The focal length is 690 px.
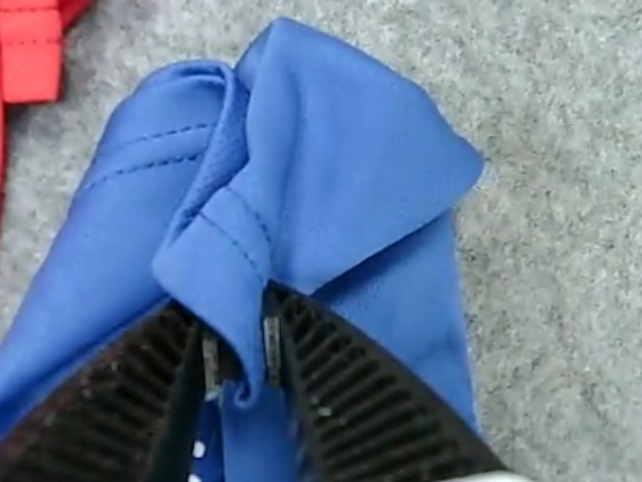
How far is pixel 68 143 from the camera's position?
0.149 m

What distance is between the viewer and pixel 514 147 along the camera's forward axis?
180mm

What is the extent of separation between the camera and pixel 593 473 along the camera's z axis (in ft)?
0.605

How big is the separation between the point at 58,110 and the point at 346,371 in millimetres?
89

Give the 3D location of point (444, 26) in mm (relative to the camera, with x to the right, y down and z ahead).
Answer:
(31, -54, 174)

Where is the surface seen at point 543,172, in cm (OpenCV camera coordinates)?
(5.7, -1.8, 18.3)

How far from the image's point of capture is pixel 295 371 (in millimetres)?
107

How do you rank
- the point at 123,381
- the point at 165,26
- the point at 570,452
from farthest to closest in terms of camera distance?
1. the point at 570,452
2. the point at 165,26
3. the point at 123,381

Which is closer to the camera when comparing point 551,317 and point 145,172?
point 145,172

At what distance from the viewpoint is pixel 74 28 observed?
0.489 feet

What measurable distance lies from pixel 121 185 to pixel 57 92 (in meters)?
0.028

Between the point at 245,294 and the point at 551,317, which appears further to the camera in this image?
the point at 551,317

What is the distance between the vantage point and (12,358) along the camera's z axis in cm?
12.5

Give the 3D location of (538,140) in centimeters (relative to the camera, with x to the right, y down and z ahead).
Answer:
(5.6, -2.6, 18.2)

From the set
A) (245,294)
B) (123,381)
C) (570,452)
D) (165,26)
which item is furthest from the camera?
(570,452)

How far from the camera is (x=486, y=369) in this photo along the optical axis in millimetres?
177

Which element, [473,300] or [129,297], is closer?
[129,297]

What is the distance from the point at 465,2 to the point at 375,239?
0.075 m

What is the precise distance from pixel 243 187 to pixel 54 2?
0.055 meters

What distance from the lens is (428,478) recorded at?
8.5 cm

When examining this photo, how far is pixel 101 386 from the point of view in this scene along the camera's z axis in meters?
0.098

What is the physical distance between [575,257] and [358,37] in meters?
0.080

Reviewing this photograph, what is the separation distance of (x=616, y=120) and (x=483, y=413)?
0.279 ft
